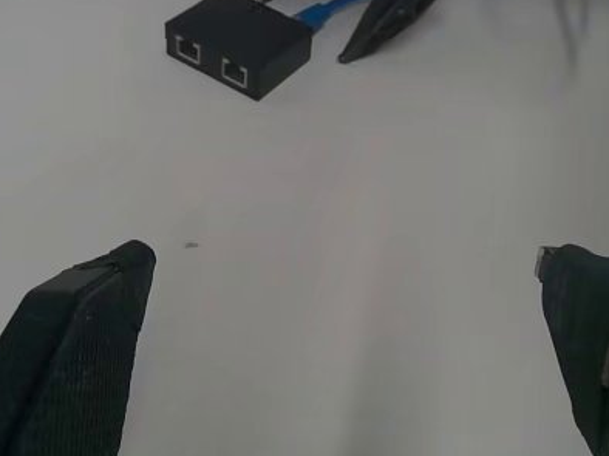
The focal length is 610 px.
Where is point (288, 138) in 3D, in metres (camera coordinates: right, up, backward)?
(-0.007, 0.040, -0.269)

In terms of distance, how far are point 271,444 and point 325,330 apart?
0.045 m

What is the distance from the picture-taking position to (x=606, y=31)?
35.6 cm

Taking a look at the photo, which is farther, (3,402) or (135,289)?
(135,289)

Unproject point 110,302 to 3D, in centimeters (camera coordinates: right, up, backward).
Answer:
(-2.6, -1.0, -8.2)

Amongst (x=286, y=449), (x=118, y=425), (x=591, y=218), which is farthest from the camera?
(x=591, y=218)

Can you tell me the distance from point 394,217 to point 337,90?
0.078 m

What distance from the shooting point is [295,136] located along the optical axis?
0.886 feet

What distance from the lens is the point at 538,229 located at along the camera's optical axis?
0.256 metres

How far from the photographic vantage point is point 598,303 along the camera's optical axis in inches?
3.23

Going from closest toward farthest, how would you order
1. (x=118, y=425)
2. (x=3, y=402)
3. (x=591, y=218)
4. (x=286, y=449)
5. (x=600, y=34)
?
(x=3, y=402)
(x=118, y=425)
(x=286, y=449)
(x=591, y=218)
(x=600, y=34)

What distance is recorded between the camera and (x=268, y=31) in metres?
0.293

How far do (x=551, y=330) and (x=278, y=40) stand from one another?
0.224m

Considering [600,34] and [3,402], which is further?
[600,34]

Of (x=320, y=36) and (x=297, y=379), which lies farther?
(x=320, y=36)

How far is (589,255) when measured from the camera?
0.091 m

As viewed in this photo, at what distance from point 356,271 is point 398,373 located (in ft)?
0.137

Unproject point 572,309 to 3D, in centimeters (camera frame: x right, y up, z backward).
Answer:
(4.0, -1.2, -9.0)

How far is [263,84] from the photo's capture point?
280 millimetres

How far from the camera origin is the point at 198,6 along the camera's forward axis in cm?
30.1

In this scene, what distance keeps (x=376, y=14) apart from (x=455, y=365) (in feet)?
0.578

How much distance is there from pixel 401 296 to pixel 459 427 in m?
0.051

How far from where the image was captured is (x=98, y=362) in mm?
79
